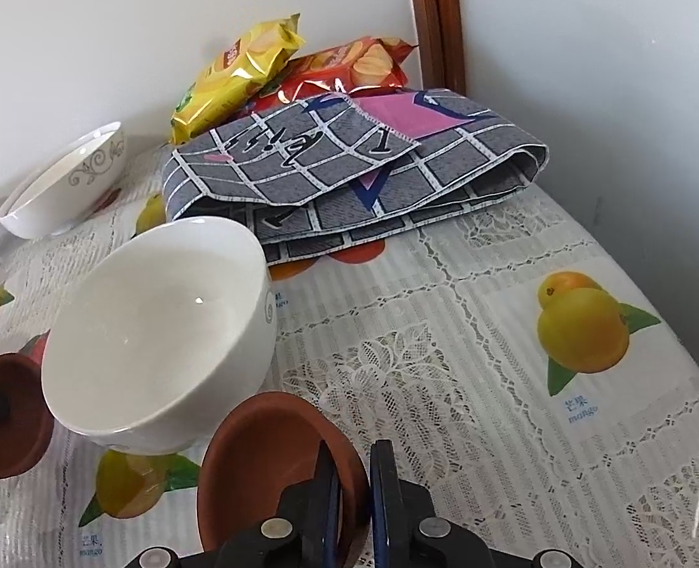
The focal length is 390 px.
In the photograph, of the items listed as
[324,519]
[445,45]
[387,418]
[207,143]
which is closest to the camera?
[324,519]

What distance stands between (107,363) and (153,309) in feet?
0.13

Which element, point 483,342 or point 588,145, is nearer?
point 483,342

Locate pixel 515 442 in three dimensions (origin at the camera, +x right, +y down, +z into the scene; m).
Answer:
(0.070, 0.064, 0.142)

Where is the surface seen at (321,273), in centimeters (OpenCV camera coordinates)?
(-1.6, -0.6, 23.1)

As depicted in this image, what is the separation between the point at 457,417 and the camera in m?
0.16

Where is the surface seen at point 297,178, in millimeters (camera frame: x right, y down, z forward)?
(-35, -73, 262)

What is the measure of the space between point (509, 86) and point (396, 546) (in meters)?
0.51

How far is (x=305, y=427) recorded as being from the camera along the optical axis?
4.35 inches

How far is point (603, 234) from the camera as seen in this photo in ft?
1.17

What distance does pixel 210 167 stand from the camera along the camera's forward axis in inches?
10.47

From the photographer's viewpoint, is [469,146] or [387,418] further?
[469,146]

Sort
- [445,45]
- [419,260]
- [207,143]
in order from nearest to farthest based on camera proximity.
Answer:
[419,260]
[207,143]
[445,45]

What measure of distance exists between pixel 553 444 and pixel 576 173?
0.35 meters

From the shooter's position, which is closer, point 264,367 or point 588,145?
point 264,367

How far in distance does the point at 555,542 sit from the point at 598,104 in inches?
14.77

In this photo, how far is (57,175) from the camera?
0.43 meters

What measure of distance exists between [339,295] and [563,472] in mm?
145

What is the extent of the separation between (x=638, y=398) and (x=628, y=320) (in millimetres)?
47

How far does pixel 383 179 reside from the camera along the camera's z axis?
25.6 cm

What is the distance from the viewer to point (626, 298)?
0.593 ft

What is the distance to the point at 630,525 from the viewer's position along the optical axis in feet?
0.34

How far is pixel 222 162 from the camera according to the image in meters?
0.29
